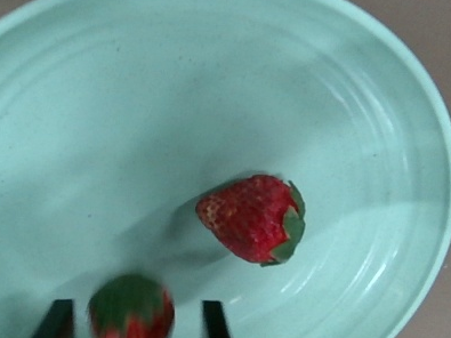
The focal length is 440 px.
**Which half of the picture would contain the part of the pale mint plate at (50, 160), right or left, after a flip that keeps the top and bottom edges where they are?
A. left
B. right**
B

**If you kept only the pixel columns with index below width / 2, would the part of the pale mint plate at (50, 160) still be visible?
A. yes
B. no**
A

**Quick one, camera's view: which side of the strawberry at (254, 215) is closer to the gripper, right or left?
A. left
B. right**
A

